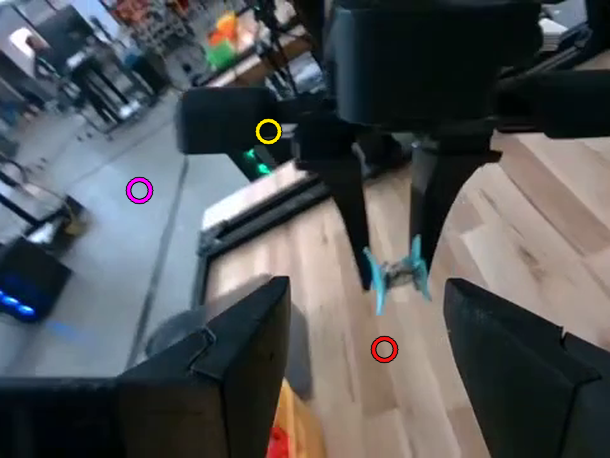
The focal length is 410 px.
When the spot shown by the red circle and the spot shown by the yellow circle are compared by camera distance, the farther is the spot shown by the red circle.
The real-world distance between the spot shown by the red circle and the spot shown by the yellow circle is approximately 345 mm.
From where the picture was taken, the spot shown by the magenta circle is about 3931 mm away.
